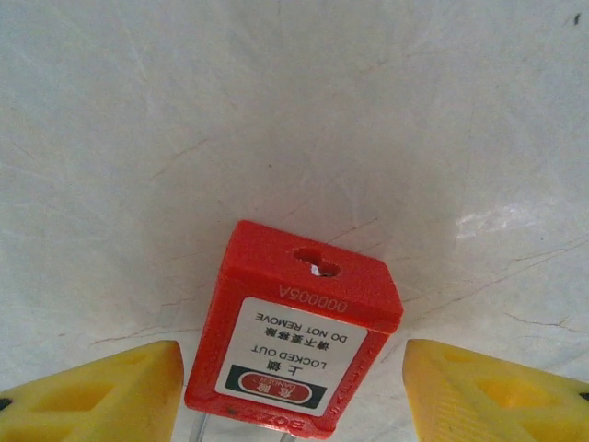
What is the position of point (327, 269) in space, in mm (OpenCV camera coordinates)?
(8, 11, 81)

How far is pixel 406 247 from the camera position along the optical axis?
0.089m

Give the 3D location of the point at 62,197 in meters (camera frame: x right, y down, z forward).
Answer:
(-0.054, -0.006, 0.085)

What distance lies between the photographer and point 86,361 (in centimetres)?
11.0

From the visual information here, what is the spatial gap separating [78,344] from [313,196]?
3.30 inches

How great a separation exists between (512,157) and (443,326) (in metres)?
0.048

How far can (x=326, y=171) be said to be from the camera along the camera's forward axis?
3.18 inches

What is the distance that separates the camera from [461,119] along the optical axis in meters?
0.075

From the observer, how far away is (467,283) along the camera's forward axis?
9.3 centimetres

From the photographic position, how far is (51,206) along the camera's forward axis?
0.284 feet

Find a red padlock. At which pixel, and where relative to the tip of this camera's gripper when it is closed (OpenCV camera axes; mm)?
(299, 345), offset (1, -9, -16)

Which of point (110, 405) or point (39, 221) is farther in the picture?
point (39, 221)

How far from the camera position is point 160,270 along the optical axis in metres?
0.094

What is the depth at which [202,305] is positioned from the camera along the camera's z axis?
3.89 inches

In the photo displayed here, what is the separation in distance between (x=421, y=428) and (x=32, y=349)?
0.111 m

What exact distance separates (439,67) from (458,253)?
0.044 metres

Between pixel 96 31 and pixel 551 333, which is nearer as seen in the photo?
pixel 96 31
